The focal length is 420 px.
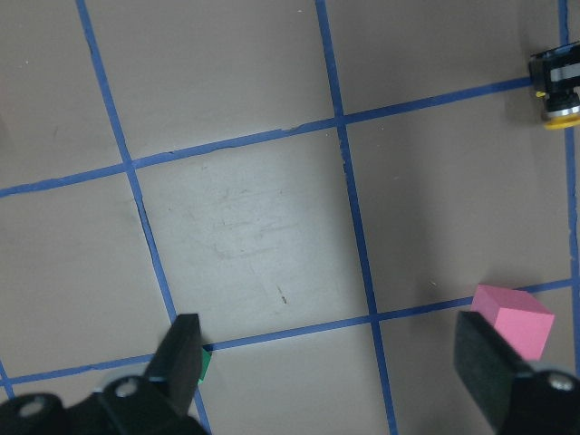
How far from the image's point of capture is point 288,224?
48.5 cm

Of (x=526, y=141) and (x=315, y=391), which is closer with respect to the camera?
(x=526, y=141)

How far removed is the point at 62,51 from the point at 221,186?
217mm

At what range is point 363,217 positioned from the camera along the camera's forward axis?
0.481 meters

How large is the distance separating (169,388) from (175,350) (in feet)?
0.034

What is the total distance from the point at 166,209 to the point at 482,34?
1.267 feet

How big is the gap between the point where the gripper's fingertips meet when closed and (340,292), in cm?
35.2

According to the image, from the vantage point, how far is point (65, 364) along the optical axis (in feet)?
1.762

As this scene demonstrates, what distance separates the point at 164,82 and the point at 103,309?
0.921 ft

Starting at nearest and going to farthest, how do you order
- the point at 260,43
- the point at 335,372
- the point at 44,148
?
1. the point at 260,43
2. the point at 44,148
3. the point at 335,372

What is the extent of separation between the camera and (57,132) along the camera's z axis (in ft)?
1.526

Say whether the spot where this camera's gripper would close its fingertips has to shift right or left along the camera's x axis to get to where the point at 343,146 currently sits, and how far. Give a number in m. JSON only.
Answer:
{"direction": "right", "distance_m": 0.039}

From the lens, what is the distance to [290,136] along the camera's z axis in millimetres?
461

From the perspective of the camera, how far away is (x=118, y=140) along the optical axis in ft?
1.528

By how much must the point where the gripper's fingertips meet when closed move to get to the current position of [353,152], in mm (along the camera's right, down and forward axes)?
(50, -108, 304)

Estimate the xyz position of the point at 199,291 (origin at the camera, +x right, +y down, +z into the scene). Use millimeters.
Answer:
(-117, 90, 508)

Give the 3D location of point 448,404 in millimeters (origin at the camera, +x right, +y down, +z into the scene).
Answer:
(193, 241, 541)

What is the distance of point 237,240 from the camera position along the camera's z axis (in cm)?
49.1

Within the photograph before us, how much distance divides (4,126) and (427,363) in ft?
1.852

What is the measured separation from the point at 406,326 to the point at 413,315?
0.016 m

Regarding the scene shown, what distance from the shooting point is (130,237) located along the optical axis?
0.493 metres

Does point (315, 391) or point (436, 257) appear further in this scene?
point (315, 391)

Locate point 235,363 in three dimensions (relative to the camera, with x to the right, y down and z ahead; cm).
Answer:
(-7.8, 18.5, 53.2)

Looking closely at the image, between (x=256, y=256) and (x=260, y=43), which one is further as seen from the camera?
(x=256, y=256)

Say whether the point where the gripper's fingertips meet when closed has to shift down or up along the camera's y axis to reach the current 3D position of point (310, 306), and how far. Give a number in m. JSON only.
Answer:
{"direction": "down", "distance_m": 0.070}

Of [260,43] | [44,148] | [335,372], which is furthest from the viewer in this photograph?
[335,372]

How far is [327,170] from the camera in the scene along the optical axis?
0.469 metres
